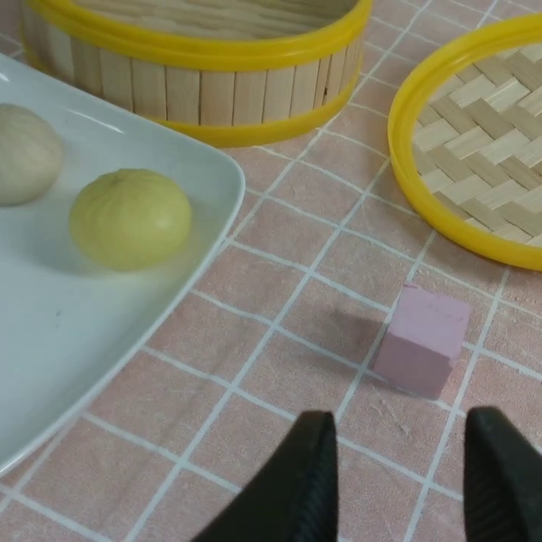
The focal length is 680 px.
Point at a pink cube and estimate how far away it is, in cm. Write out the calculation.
Pixel: (421, 345)
Opposite edges: (405, 389), (441, 295)
Apparent size = √((441 - 405)² + (389 - 295)²) = 101 px
Real size ≈ 4.8 cm
Distance = focal length · real size / apparent size = 680 · 4.8 / 101 = 32.3 cm
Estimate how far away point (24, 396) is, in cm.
28.3
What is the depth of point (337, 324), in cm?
34.3
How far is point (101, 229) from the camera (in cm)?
30.8
